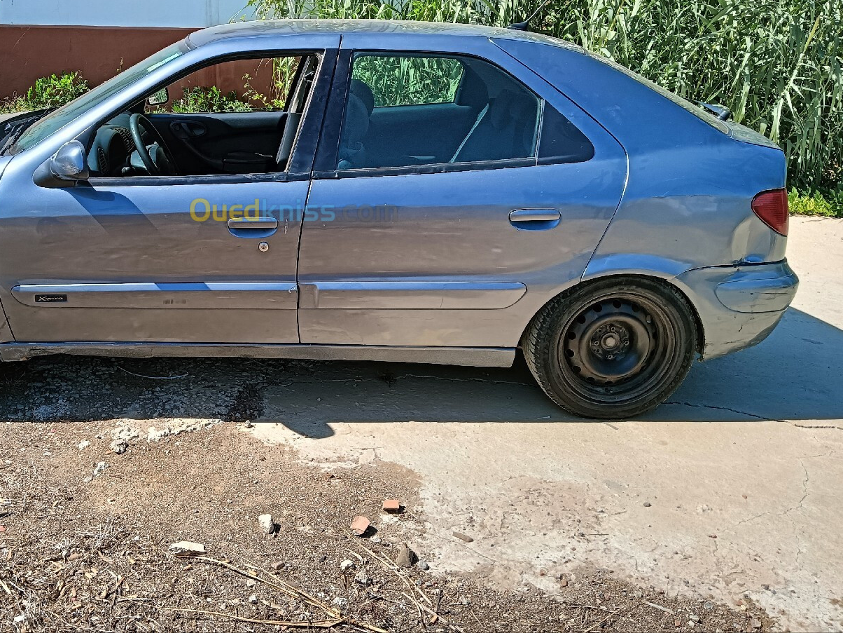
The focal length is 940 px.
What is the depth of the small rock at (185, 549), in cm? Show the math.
Edges: (169, 548), (205, 548)
True span ≈ 11.8 cm
Span in pixels = 205 - 169 = 36 px
Distance from the camera = focal length × true span / span in pixels = 940 × 11.8 / 36 = 308.1 cm
